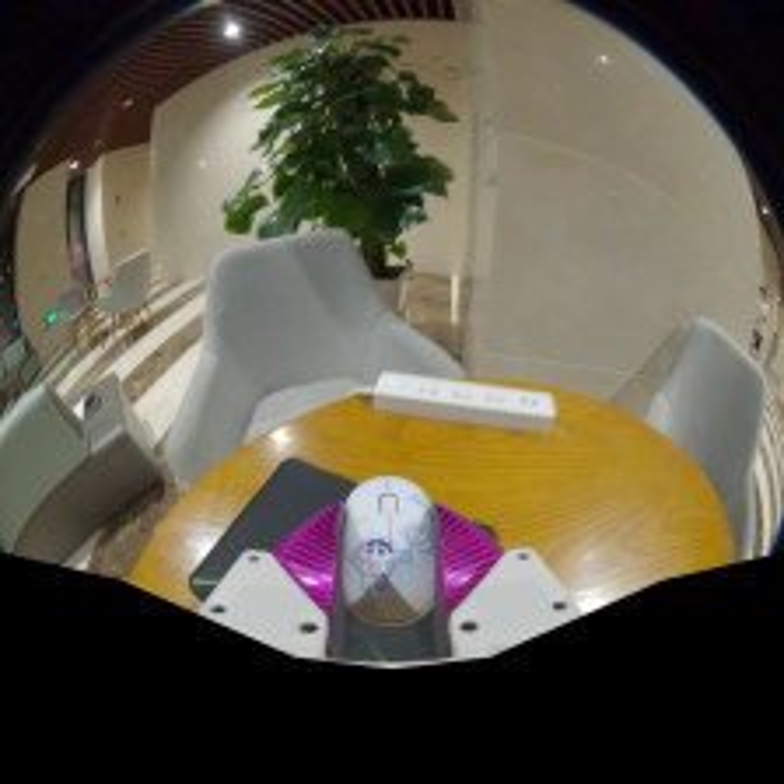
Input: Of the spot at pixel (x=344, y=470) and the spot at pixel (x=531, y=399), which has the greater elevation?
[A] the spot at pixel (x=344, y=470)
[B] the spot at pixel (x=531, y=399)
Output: [B]
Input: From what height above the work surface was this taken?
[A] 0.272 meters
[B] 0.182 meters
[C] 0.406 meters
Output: [A]
